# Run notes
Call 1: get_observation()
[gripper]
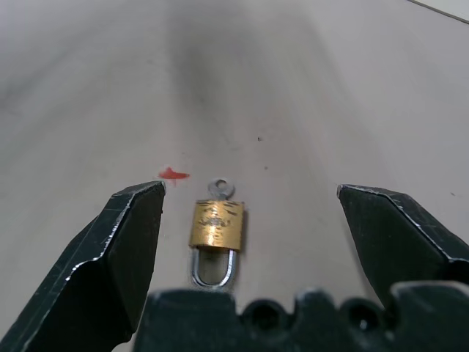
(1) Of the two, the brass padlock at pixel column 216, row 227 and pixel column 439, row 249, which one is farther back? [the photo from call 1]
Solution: brass padlock at pixel column 216, row 227
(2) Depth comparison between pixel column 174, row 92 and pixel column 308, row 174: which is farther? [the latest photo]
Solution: pixel column 174, row 92
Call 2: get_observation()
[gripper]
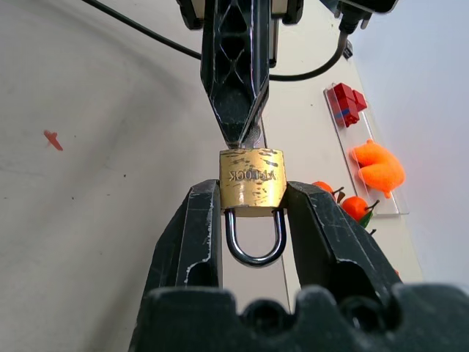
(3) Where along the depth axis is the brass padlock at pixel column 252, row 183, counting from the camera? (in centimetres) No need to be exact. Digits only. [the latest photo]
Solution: 10
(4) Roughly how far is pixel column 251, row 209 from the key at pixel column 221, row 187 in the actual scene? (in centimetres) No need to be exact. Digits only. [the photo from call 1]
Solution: 2
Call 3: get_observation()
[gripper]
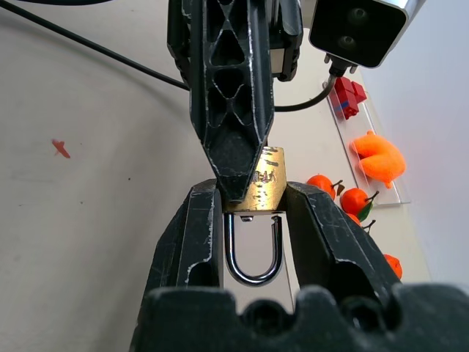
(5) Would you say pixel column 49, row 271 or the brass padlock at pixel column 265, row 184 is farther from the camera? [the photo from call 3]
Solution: pixel column 49, row 271
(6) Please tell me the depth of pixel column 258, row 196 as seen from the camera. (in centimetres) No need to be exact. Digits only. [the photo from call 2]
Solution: 10
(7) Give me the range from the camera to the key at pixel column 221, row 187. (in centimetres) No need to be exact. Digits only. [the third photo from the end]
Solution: 13
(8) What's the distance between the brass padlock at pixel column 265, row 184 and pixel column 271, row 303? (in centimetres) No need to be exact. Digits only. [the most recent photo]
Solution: 5
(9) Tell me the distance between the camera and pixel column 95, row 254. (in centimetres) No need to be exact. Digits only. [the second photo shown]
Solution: 16
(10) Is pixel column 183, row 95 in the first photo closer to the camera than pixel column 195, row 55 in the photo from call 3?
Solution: No.
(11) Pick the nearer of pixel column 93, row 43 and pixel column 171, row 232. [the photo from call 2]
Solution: pixel column 171, row 232
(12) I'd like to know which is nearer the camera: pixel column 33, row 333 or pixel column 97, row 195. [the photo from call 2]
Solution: pixel column 33, row 333
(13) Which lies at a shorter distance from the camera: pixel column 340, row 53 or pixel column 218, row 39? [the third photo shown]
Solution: pixel column 218, row 39
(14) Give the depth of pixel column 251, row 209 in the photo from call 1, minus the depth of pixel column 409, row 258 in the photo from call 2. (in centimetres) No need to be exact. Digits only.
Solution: -36
